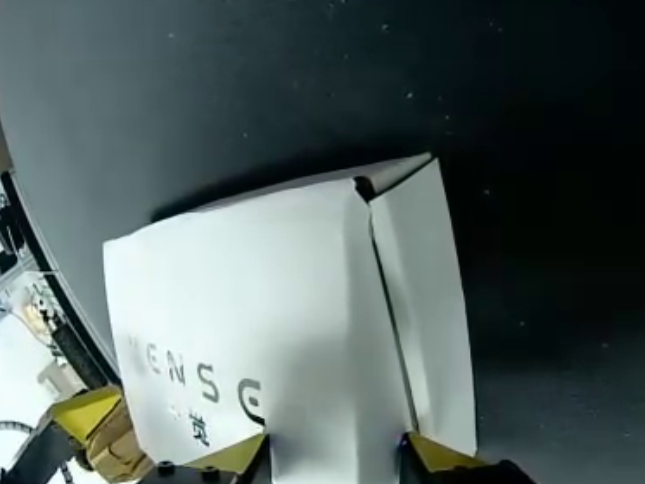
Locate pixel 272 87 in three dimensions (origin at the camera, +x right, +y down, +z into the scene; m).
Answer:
(-0.019, -0.058, 0.126)

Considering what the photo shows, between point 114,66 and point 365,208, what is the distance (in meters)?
0.194

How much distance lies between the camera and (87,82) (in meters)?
0.205

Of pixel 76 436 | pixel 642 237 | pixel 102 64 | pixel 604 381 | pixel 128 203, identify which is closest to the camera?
pixel 642 237

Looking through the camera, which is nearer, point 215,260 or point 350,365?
point 350,365

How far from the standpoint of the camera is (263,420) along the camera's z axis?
106 mm

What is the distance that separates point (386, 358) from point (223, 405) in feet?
0.218

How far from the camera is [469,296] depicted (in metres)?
0.116

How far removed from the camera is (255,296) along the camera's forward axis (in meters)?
0.101

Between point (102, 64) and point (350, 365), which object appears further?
point (102, 64)

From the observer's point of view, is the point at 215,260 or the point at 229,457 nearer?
the point at 229,457

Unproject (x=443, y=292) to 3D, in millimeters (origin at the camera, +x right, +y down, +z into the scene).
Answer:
(37, 15, 106)

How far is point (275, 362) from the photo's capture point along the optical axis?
3.86 inches

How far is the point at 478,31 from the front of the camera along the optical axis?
0.079 m

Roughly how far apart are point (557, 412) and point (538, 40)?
13.0 cm

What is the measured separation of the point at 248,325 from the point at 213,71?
4.17 inches

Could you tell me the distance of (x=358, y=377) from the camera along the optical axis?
8.3cm

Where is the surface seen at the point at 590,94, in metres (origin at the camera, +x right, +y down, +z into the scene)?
(0.065, -0.041, 0.068)

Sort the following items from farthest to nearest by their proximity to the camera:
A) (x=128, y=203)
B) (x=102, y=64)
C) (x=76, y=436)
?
(x=128, y=203)
(x=102, y=64)
(x=76, y=436)

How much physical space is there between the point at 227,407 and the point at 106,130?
0.207 meters

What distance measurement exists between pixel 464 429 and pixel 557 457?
5.1 centimetres

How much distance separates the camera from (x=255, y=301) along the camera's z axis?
0.101 meters

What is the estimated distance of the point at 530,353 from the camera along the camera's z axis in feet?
0.356
